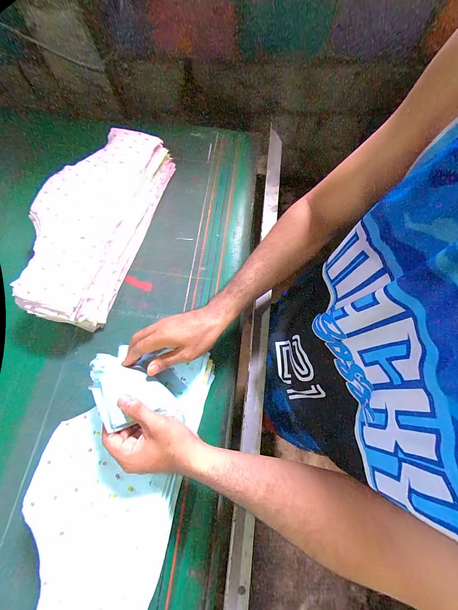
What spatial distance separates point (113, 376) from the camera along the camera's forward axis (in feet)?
1.181

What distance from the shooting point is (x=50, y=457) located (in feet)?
1.197

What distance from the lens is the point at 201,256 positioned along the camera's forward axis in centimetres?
56.7

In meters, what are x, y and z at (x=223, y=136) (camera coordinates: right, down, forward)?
(-0.016, -0.481, 0.674)

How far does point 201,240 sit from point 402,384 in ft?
1.633

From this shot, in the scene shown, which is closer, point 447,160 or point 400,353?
point 447,160

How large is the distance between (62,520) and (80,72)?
746 mm

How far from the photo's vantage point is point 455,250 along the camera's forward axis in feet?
0.530

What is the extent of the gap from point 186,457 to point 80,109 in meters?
0.736

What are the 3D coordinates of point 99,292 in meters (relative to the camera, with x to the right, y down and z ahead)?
(-0.262, -0.026, 0.487)

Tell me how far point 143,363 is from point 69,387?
187mm

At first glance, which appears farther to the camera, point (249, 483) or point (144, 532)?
point (144, 532)

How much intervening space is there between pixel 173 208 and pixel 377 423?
609 millimetres

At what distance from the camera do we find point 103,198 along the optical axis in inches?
20.00

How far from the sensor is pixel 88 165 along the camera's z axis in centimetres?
55.5

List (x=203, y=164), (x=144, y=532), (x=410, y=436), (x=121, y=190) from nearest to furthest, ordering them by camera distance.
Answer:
(x=410, y=436) → (x=144, y=532) → (x=121, y=190) → (x=203, y=164)

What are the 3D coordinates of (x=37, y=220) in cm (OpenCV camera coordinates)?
(-40.6, -18.1, 51.3)

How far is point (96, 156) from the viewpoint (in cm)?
56.2

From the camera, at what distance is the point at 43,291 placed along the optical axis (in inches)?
17.56

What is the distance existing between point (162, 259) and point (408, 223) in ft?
1.617

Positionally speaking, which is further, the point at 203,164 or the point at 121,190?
the point at 203,164

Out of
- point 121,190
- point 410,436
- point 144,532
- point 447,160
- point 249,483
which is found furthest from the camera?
point 121,190

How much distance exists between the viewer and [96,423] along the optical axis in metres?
0.378
